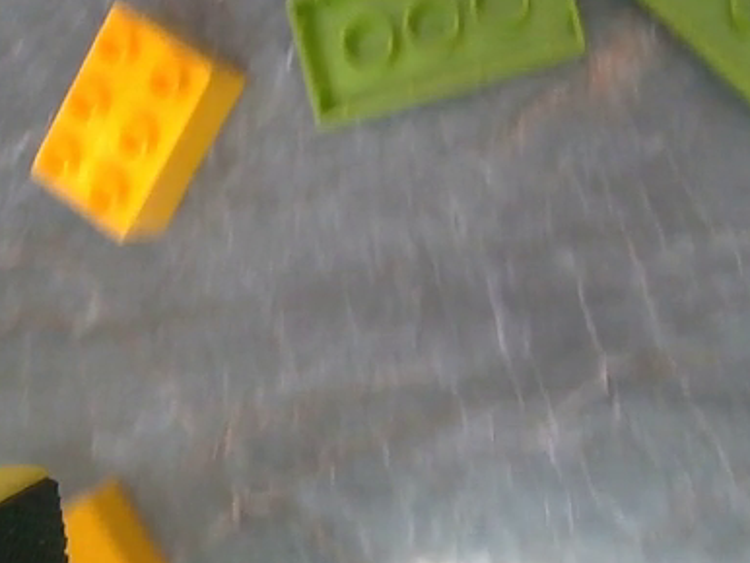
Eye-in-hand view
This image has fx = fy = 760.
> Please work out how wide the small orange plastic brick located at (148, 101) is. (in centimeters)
3.5 centimeters
